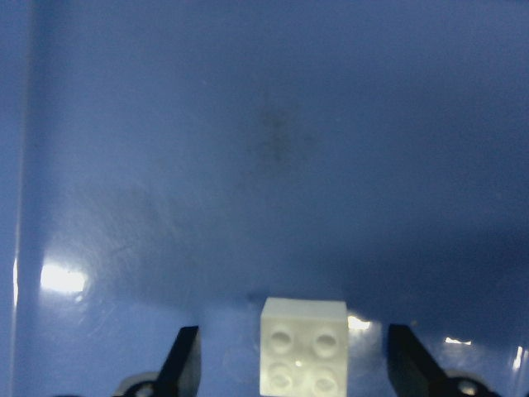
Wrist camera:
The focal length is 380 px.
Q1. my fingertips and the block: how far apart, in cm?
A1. 1.0

